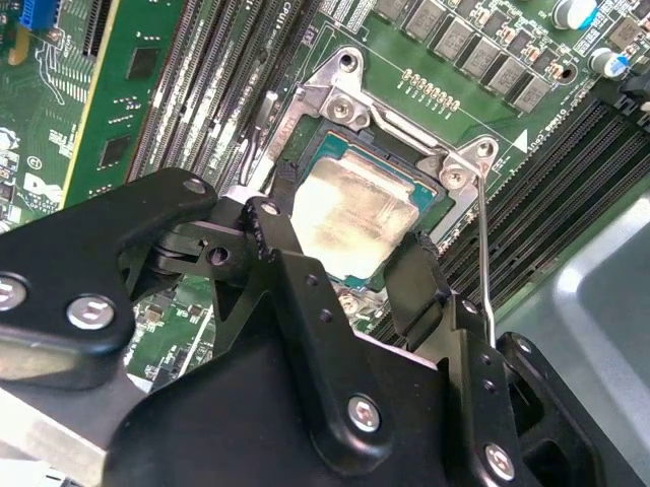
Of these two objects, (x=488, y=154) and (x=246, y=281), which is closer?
(x=246, y=281)

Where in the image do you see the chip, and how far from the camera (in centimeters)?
[355, 213], 14.6 centimeters

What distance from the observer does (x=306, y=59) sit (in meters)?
0.125

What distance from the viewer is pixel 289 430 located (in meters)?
0.061

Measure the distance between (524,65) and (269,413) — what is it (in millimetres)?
124

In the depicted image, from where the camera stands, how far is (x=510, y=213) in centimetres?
15.2

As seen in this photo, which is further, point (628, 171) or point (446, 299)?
point (628, 171)

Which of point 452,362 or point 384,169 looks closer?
point 452,362

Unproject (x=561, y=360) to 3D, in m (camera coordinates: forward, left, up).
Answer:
(0.151, -0.090, -0.045)

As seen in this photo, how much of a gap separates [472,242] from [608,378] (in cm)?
6.4

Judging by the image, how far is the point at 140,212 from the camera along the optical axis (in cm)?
8.3

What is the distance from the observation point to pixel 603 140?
0.441 feet

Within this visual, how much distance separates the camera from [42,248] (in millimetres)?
64

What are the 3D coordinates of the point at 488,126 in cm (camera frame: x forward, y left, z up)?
(13.5, -5.6, 3.9)

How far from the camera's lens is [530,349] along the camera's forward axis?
0.111 m

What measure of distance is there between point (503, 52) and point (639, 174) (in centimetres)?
6.9

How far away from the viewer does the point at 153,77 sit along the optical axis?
12.1 centimetres

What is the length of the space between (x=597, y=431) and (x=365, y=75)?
4.48 inches

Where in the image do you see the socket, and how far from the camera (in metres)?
(322, 137), 0.136 metres

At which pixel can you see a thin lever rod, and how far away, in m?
[481,255], 0.155 m
